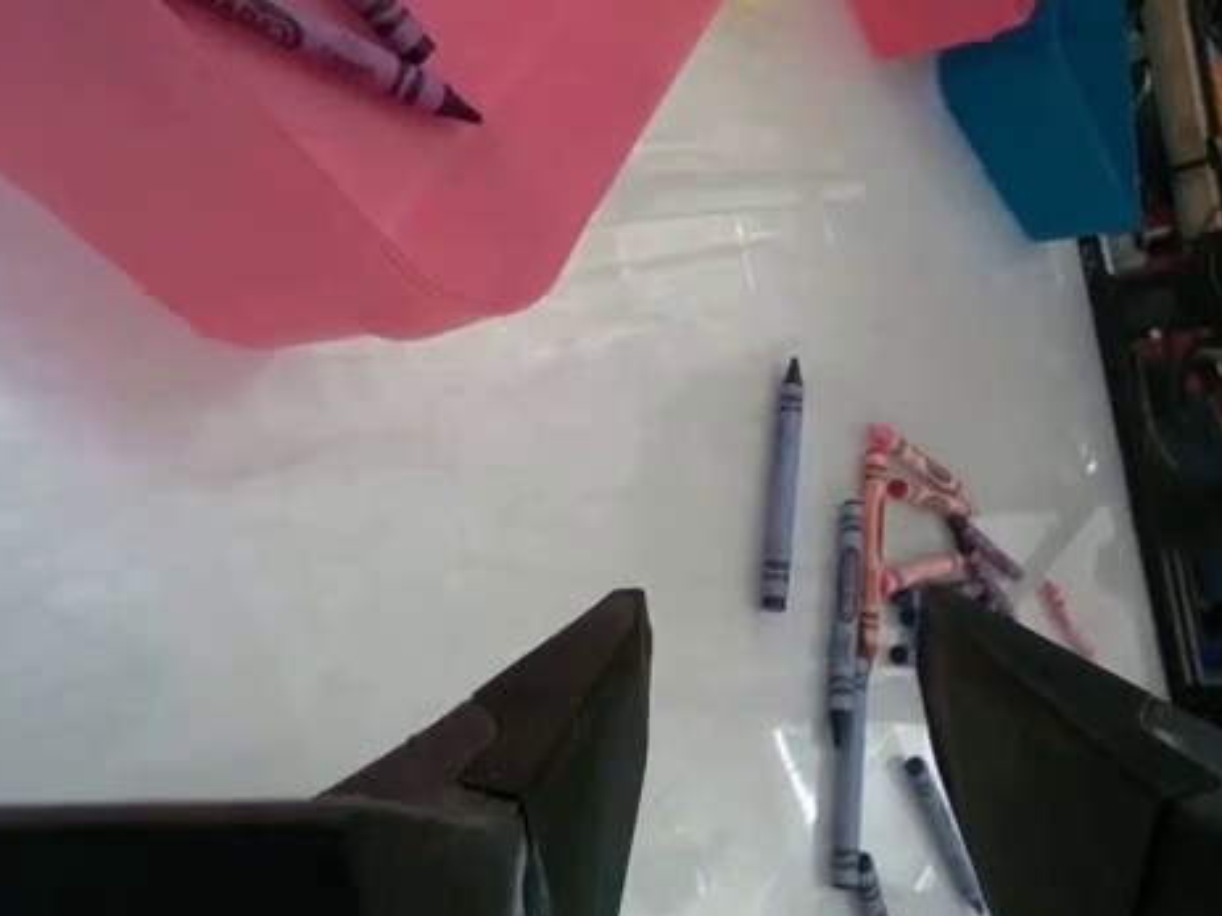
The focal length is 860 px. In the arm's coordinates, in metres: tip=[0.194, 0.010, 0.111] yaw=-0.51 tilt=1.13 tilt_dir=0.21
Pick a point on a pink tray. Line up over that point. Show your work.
Pink tray: pixel (318, 215)
Spot straight below the gripper: (306, 666)
Gap right in the image: about -0.046 m
Gap up in the image: about 0.050 m
Image right, in the arm's axes = (cos(yaw), sin(yaw)) = (cos(-0.51), sin(-0.51)) = (0.873, -0.488)
Image up, in the arm's axes = (-sin(yaw), cos(yaw)) = (0.488, 0.873)
Move = gap right * image right + gap up * image up = -0.046 * (0.873, -0.488) + 0.050 * (0.488, 0.873) = (-0.016, 0.066) m
Goal = tip + move = (0.194, 0.010) + (-0.016, 0.066) = (0.178, 0.076) m
Length of the move = sqrt((-0.016)^2 + 0.066^2) = 0.068 m
Lined up before moving (within 0.02 m)? 0.068 >= 0.02, so no
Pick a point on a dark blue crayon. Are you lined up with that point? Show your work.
Dark blue crayon: pixel (787, 444)
Spot straight below the gripper: (306, 666)
Gap right in the image: about 0.158 m
Gap up in the image: about 0.086 m
Image right, in the arm's axes = (cos(yaw), sin(yaw)) = (cos(-0.51), sin(-0.51)) = (0.873, -0.488)
Image up, in the arm's axes = (-sin(yaw), cos(yaw)) = (0.488, 0.873)
Move = gap right * image right + gap up * image up = 0.158 * (0.873, -0.488) + 0.086 * (0.488, 0.873) = (0.180, -0.002) m
Goal = tip + move = (0.194, 0.010) + (0.180, -0.002) = (0.374, 0.008) m
Length of the move = sqrt(0.180^2 + (-0.002)^2) = 0.180 m
Lined up (within 0.02 m)? 0.180 >= 0.02, so no
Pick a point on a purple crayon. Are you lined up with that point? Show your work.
Purple crayon: pixel (413, 77)
Spot straight below the gripper: (306, 666)
Gap right in the image: about -0.005 m, ignoring height (the point only appears right of the landing spot because of the viewpoint)
Gap up in the image: about 0.123 m
Image right, in the arm's axes = (cos(yaw), sin(yaw)) = (cos(-0.51), sin(-0.51)) = (0.873, -0.488)
Image up, in the arm's axes = (-sin(yaw), cos(yaw)) = (0.488, 0.873)
Move = gap right * image right + gap up * image up = -0.005 * (0.873, -0.488) + 0.123 * (0.488, 0.873) = (0.056, 0.110) m
Goal = tip + move = (0.194, 0.010) + (0.056, 0.110) = (0.250, 0.120) m
Length of the move = sqrt(0.056^2 + 0.110^2) = 0.123 m
Lined up (within 0.02 m)? 0.123 >= 0.02, so no
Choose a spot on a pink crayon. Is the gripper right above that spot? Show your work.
Pink crayon: pixel (888, 444)
Spot straight below the gripper: (306, 666)
Gap right in the image: about 0.240 m
Gap up in the image: about 0.109 m
Image right, in the arm's axes = (cos(yaw), sin(yaw)) = (cos(-0.51), sin(-0.51)) = (0.873, -0.488)
Image up, in the arm's axes = (-sin(yaw), cos(yaw)) = (0.488, 0.873)
Move = gap right * image right + gap up * image up = 0.240 * (0.873, -0.488) + 0.109 * (0.488, 0.873) = (0.263, -0.022) m
Goal = tip + move = (0.194, 0.010) + (0.263, -0.022) = (0.457, -0.012) m
Length of the move = sqrt(0.263^2 + (-0.022)^2) = 0.264 m
Lined up (within 0.02 m)? 0.264 >= 0.02, so no
